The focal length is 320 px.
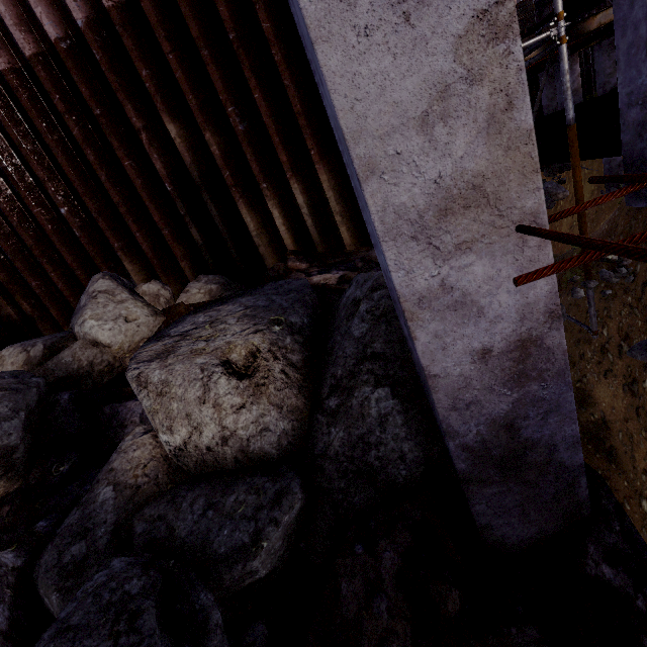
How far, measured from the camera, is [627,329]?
10.6ft

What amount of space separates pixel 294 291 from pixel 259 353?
4.50 feet

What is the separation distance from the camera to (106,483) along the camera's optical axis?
2490 mm

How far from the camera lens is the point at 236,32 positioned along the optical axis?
475 centimetres

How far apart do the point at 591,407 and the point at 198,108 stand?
20.9ft

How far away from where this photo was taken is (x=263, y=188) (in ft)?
18.1

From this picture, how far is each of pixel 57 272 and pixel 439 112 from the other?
25.0ft

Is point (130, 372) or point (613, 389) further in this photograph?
point (613, 389)

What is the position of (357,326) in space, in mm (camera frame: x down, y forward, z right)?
(21, 2686, 281)

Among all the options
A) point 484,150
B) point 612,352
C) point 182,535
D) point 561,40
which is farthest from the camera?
point 561,40

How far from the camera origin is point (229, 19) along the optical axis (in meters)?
4.68

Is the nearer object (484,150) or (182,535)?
(484,150)

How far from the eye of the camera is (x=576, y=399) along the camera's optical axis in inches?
107

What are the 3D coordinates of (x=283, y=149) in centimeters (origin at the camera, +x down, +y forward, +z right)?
(-286, 530, -65)

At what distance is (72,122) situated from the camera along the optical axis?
17.3 feet

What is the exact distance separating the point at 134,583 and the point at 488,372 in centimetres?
205

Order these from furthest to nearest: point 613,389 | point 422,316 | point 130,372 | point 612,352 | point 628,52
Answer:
1. point 628,52
2. point 612,352
3. point 613,389
4. point 130,372
5. point 422,316

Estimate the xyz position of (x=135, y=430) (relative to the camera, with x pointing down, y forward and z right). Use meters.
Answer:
(0.93, 2.82, -1.64)

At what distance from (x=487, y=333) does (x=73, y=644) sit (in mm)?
2244

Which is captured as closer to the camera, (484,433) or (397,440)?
(484,433)

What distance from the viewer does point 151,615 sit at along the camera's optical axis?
1.54 metres

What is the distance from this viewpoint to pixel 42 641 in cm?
145

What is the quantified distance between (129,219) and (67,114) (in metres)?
1.75
